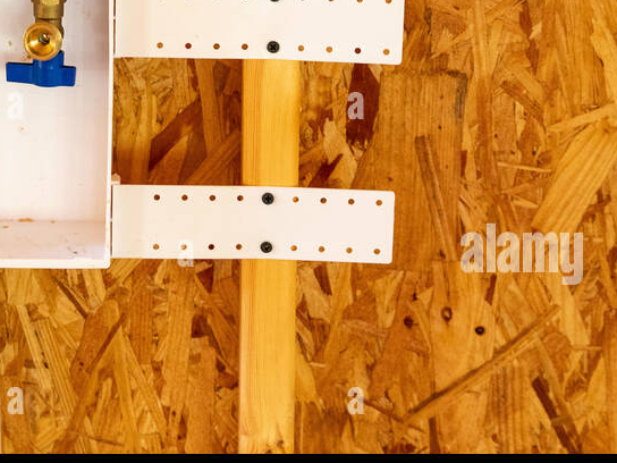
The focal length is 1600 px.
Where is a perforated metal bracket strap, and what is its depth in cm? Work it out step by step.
Position in the image: (256, 20)
Edge pixels: (115, 18), (402, 27)
Size in the image = sqrt((402 - 115)^2 + (27 - 18)^2) = 287 px
Physical size: about 17.9 cm
Depth = focal length * physical size / size in the image = 1600 * 17.9 / 287 = 99.8 cm
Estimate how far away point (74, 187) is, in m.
1.050
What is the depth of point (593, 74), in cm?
108.7
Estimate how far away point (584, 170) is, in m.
1.094
